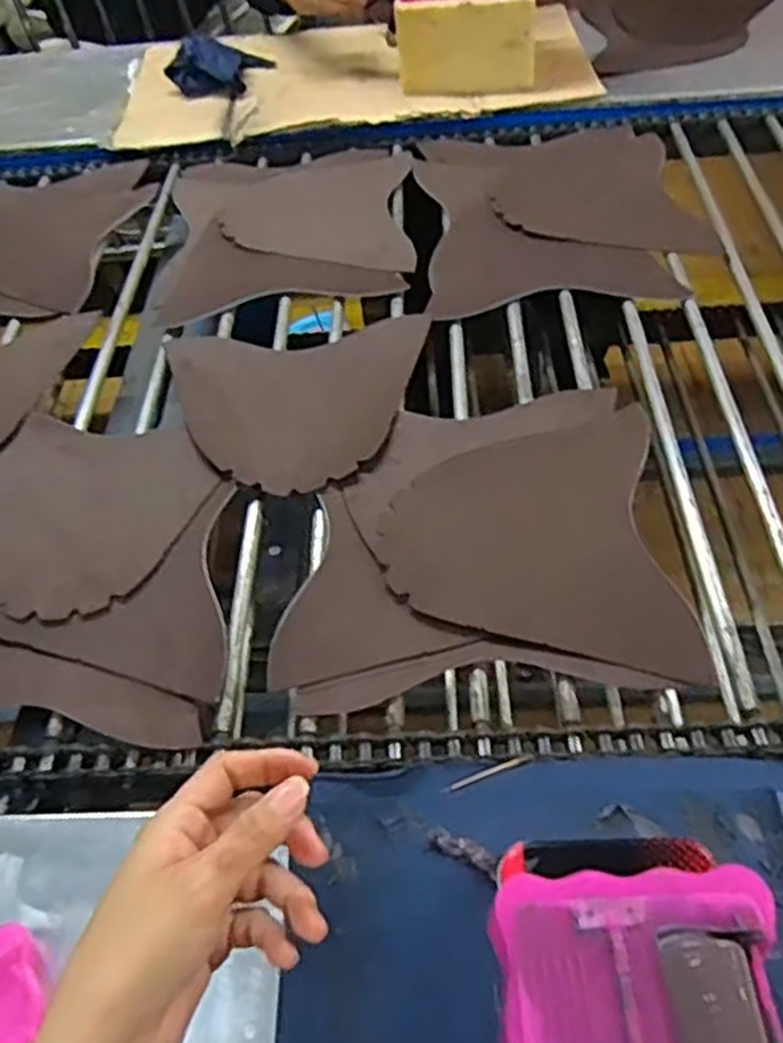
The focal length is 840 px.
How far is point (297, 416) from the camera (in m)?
0.75
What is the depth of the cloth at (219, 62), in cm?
114.7
